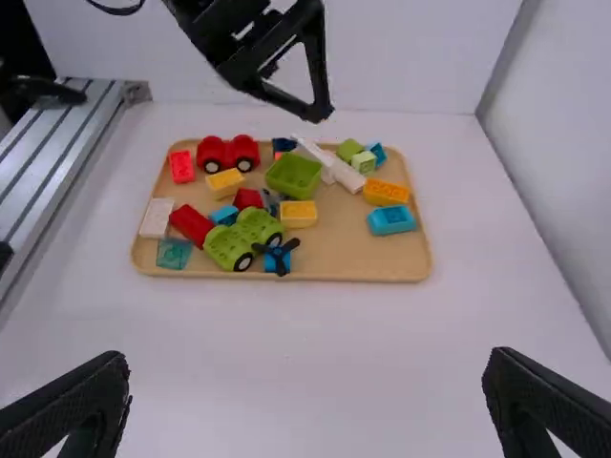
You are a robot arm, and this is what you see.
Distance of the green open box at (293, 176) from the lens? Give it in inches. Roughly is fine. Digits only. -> 21
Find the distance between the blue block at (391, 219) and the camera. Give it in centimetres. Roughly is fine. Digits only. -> 51
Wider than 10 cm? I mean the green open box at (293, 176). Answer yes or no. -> No
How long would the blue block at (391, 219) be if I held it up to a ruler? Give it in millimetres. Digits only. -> 64
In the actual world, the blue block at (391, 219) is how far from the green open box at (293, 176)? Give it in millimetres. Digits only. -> 154
